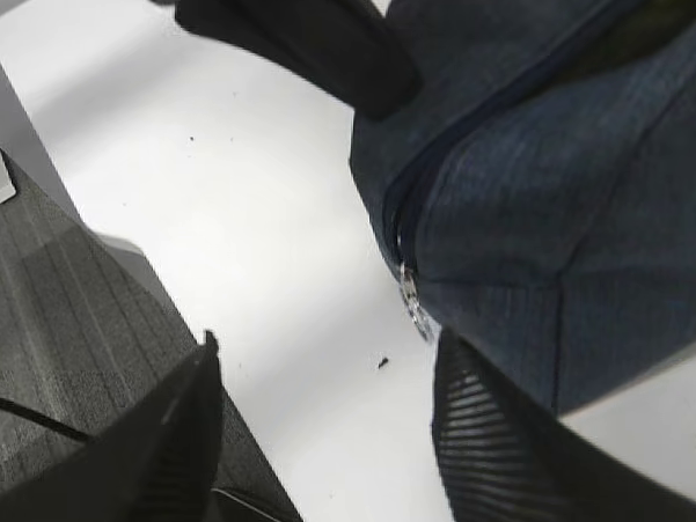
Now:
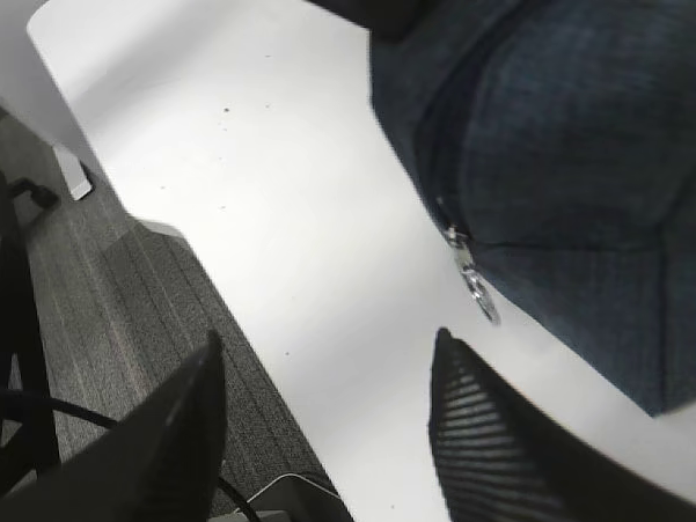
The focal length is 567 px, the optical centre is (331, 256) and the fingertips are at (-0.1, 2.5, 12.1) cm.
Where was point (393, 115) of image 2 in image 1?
[368, 176]
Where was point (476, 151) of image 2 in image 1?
[433, 212]
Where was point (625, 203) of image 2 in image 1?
[536, 257]
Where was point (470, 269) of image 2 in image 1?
[413, 297]
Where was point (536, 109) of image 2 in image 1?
[480, 190]
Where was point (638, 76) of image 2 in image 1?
[551, 179]
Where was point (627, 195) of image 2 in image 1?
[537, 251]
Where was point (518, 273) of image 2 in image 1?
[450, 303]
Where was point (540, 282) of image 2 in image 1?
[467, 310]
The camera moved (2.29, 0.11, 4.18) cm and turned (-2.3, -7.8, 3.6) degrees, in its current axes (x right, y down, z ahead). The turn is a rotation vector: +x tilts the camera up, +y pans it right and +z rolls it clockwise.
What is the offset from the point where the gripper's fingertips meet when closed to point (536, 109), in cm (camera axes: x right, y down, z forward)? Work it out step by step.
Same point in image 1: (480, 190)
Lens distortion: small
Without the rotation = (480, 190) rotated by (2.3, 7.8, -3.6) degrees = (562, 151)
Disparity in y = 151 - 109 = 42 px
Pixels from centre = 151 - 256 = -105 px
Depth = (focal length * move down - pixels from centre * move ahead) / disparity = (567 * 0.11 - (-105) * 4.18) / 42 = (62.37 - (-438.9)) / 42 = 501.27 / 42 = 11.9 cm
Right of the camera = (x - centre x) * depth / focal length = (536 - 331) * 11.9 / 567 = 4.3 cm
Down from the camera = (y - centre y) * depth / focal length = (109 - 256) * 11.9 / 567 = -3.1 cm
From the fingertips = (right, down, depth) - fingertips = (4.3, -3.1, 11.9) - (-0.1, 2.5, 12.1) = (4.4, -5.6, -0.2) cm
Is that point where the fingertips would close? no
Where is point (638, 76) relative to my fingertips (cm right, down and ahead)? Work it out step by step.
Same point in image 1: (551, 179)
Lens distortion: small
Without the rotation = (551, 179) rotated by (2.3, 7.8, -3.6) degrees = (641, 133)
Disparity in y = 133 - 76 = 57 px
Pixels from centre = 133 - 256 = -123 px
Depth = (focal length * move down - pixels from centre * move ahead) / disparity = (567 * 0.11 - (-123) * 4.18) / 57 = (62.37 - (-514.14)) / 57 = 576.51 / 57 = 10.1 cm
Right of the camera = (x - centre x) * depth / focal length = (638 - 331) * 10.1 / 567 = 5.5 cm
Down from the camera = (y - centre y) * depth / focal length = (76 - 256) * 10.1 / 567 = -3.2 cm
From the fingertips = (right, down, depth) - fingertips = (5.5, -3.2, 10.1) - (-0.1, 2.5, 12.1) = (5.6, -5.7, -2.0) cm
Is that point where the fingertips would close? no
